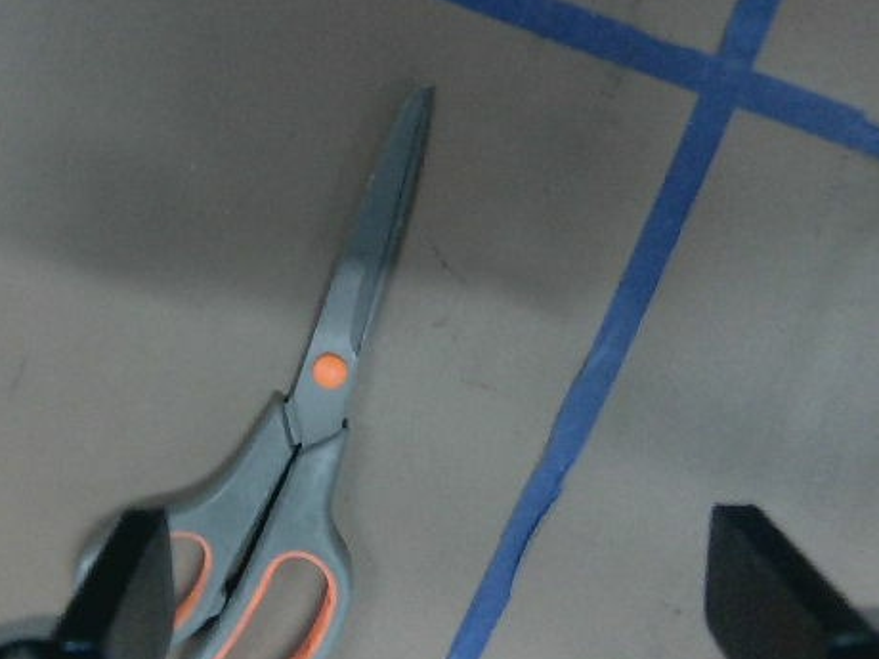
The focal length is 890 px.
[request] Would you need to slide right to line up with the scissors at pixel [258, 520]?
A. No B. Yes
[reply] A.
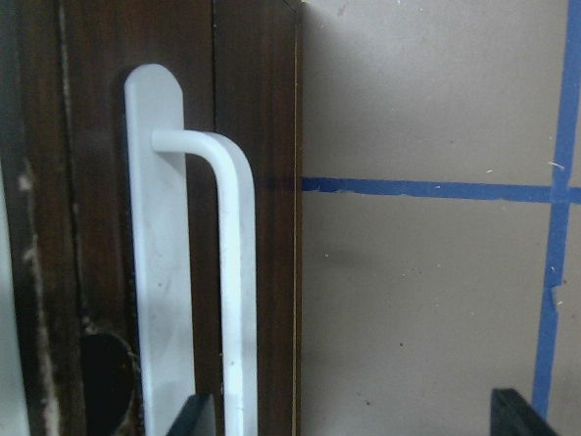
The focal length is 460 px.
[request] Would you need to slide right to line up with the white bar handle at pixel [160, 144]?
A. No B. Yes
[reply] A.
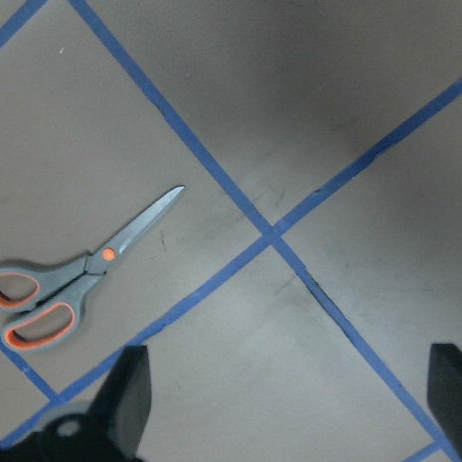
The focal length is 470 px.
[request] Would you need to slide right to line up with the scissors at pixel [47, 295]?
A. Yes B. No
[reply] B.
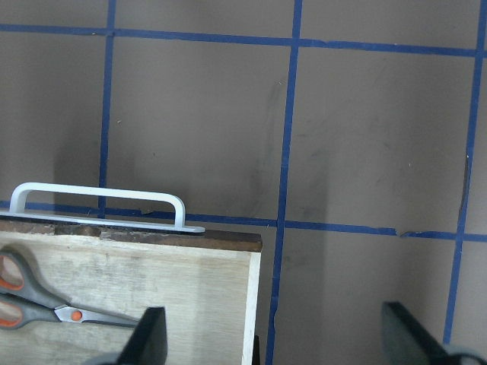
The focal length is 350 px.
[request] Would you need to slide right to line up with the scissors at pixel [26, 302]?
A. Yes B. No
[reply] B.
